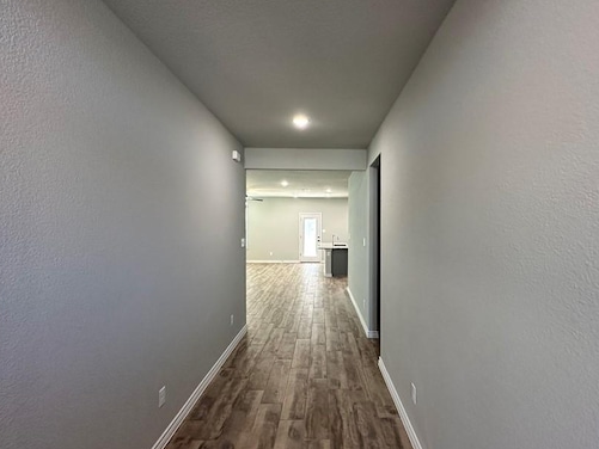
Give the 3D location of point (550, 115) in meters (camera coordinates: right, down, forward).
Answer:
(0.67, -0.29, 0.75)

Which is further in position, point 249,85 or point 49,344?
point 249,85

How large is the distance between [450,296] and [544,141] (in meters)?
0.82

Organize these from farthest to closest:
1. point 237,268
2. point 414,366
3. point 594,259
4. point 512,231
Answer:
point 237,268
point 414,366
point 512,231
point 594,259

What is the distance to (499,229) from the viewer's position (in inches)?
38.4

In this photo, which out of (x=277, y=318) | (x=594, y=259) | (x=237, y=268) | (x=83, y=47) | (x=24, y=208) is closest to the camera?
(x=594, y=259)

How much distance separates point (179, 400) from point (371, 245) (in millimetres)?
2665

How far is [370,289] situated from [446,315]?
2.68m

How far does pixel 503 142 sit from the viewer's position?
0.95 metres

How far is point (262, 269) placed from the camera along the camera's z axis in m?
10.3

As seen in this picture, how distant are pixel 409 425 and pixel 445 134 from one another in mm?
1863

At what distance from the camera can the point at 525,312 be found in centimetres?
84

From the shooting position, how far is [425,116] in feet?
5.70

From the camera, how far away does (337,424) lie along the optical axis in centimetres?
215

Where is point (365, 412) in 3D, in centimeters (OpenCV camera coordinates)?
(51, 144, 228)

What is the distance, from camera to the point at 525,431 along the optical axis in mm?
829

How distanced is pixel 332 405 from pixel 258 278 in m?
6.25

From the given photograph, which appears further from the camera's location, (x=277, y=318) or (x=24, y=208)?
(x=277, y=318)

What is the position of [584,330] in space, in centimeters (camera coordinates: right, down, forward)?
(66, 25, 63)

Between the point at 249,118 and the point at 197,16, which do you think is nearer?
the point at 197,16

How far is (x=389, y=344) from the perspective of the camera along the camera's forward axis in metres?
2.64

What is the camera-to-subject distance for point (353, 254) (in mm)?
5751

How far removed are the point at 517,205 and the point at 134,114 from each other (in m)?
1.88
